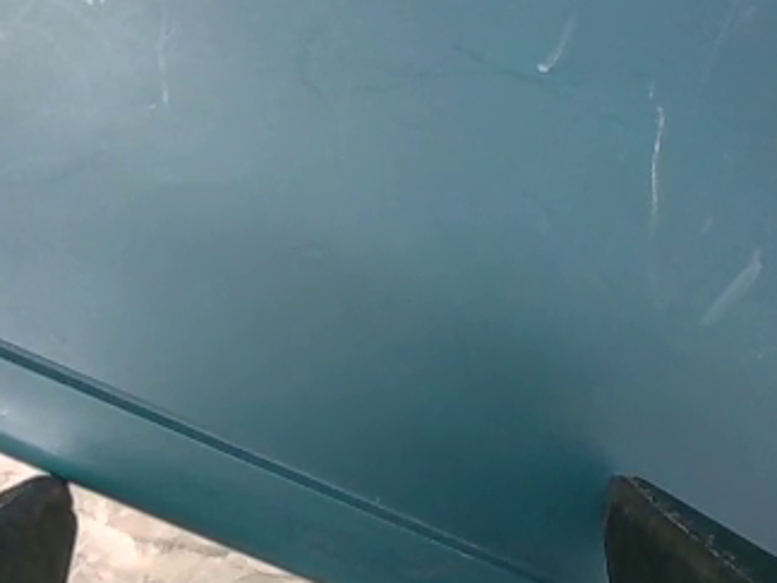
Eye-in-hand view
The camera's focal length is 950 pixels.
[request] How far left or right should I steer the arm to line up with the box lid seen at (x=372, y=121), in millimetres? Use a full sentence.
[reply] The arm's lateral step to align the jaws with the box lid seen at (x=372, y=121) is 6 millimeters to the right.
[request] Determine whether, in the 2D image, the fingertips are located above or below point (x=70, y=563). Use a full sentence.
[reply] In the 2D image, the fingertips are above point (x=70, y=563).
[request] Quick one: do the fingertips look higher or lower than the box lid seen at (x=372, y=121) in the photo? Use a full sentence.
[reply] The fingertips are lower in the photo.
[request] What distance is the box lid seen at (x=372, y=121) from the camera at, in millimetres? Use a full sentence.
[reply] The camera is separated from the box lid seen at (x=372, y=121) by 143 millimeters.
